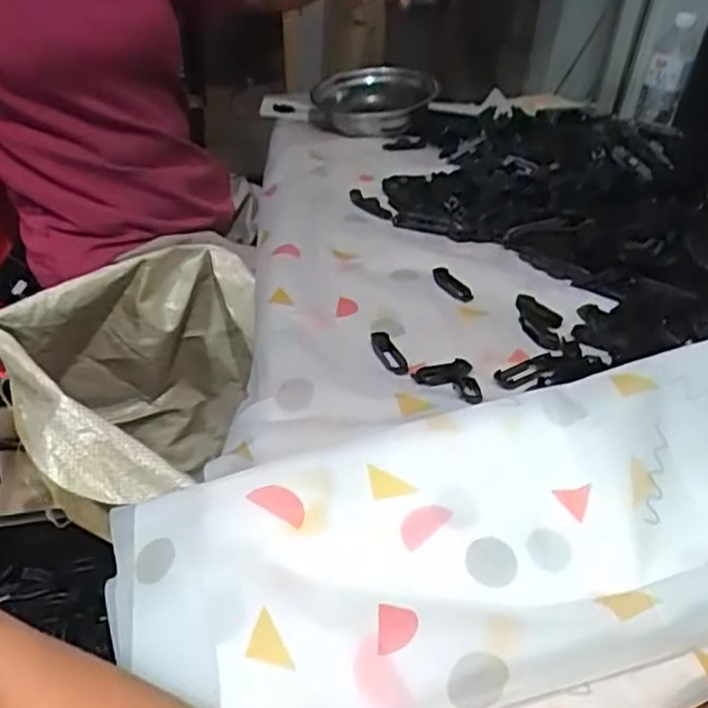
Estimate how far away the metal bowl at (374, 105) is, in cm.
110.2
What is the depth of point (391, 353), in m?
0.608
